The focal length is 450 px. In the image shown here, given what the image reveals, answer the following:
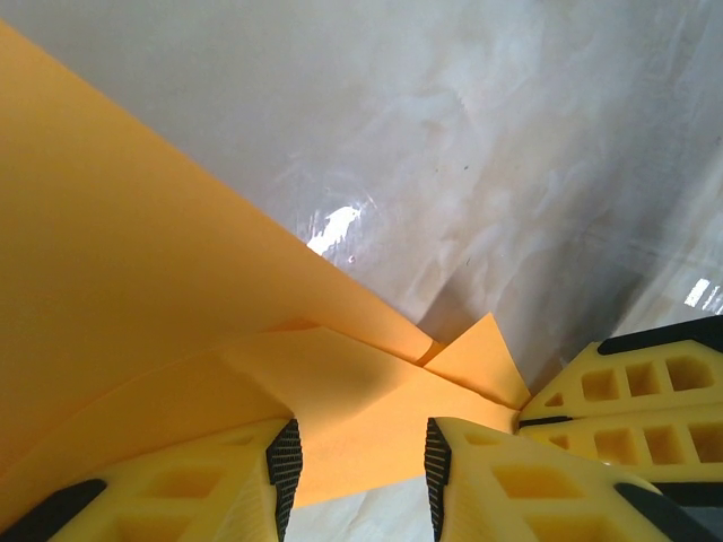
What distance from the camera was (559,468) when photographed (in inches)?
2.68

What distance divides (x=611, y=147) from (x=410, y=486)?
4.64 inches

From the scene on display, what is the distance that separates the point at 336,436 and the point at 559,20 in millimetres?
108

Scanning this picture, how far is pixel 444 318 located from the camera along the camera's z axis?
0.368ft

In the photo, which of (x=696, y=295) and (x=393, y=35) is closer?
(x=393, y=35)

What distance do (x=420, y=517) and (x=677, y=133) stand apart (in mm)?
160

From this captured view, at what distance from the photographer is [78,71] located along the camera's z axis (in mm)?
53

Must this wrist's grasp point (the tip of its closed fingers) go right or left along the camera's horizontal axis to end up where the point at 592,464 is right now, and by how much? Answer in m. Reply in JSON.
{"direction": "right", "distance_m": 0.036}

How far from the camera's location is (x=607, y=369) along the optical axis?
14.2 centimetres

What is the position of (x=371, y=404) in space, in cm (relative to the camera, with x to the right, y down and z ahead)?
(0.4, 3.0, 10.3)

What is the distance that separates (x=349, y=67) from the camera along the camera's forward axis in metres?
0.074

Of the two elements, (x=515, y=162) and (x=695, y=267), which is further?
(x=695, y=267)

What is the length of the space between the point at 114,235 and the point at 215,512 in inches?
1.55

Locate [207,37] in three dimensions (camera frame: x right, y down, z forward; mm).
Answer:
(-20, -32, 60)

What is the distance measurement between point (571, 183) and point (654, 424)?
0.236 ft

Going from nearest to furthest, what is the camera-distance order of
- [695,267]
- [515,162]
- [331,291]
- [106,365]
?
[106,365]
[331,291]
[515,162]
[695,267]

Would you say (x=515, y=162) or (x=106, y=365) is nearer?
(x=106, y=365)

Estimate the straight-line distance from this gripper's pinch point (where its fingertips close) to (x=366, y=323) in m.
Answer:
0.024

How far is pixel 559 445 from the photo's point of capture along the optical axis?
13.9 centimetres

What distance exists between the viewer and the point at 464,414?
0.129 meters

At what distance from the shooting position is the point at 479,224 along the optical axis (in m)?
0.108

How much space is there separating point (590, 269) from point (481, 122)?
0.270 ft

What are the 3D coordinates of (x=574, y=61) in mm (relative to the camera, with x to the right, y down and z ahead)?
(55, -53, 109)

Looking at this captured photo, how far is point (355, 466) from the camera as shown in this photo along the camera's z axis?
109 millimetres

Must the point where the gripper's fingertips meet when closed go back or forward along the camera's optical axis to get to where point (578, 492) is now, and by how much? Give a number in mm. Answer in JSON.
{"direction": "back", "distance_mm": 32}

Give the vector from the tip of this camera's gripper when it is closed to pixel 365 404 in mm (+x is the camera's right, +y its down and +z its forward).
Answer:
(2, -5, 8)

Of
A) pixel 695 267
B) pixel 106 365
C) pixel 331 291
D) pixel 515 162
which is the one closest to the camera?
pixel 106 365
